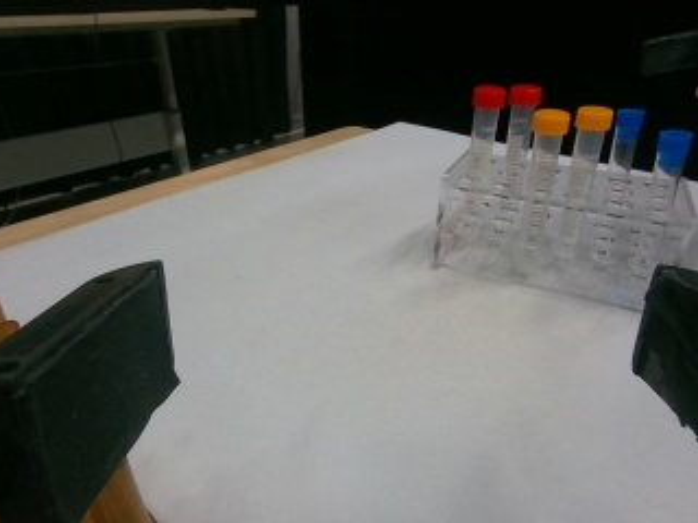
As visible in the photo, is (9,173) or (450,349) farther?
(9,173)

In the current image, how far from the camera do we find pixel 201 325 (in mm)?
302

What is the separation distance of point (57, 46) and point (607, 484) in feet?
6.84

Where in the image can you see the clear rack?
(555, 238)

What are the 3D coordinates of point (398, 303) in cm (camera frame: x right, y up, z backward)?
(3.4, -2.9, -32.3)

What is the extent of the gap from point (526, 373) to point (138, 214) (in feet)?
1.20

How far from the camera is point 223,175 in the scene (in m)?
0.59

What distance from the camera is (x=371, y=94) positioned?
1.40 metres

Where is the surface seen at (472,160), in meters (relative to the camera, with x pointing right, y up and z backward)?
(0.091, 0.075, -0.347)

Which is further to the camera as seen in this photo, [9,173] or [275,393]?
[9,173]

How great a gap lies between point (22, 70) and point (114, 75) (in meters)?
0.33

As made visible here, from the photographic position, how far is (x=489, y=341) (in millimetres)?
287

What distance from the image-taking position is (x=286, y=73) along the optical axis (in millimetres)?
2638

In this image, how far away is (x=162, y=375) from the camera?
83mm

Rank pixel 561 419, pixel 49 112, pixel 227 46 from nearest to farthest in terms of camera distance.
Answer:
pixel 561 419 → pixel 49 112 → pixel 227 46

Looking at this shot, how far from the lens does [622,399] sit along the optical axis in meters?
0.24

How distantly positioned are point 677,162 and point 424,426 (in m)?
0.21

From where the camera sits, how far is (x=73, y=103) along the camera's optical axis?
183.0cm
